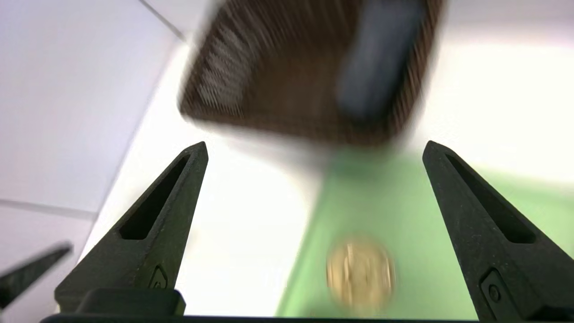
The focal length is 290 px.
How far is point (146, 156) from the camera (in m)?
0.54
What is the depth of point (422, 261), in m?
0.28
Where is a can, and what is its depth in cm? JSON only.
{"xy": [360, 273], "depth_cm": 27.2}
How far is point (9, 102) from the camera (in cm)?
42.0
